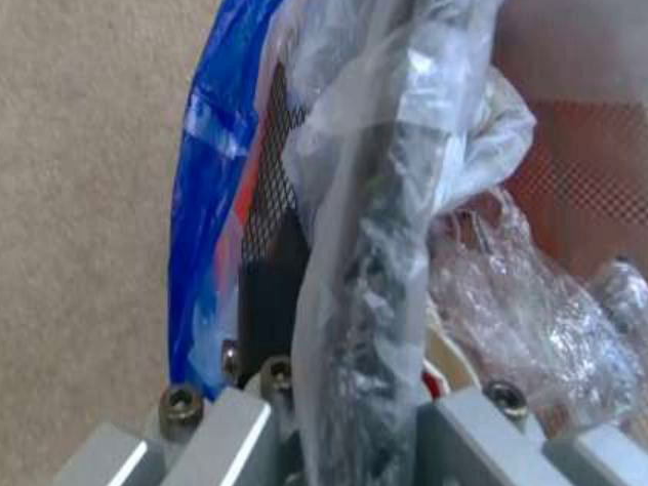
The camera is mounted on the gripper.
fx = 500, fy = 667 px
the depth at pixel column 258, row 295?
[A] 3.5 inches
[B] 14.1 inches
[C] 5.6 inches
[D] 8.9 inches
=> C
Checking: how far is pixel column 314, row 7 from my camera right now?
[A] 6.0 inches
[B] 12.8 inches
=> A
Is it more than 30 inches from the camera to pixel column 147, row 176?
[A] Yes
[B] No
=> B
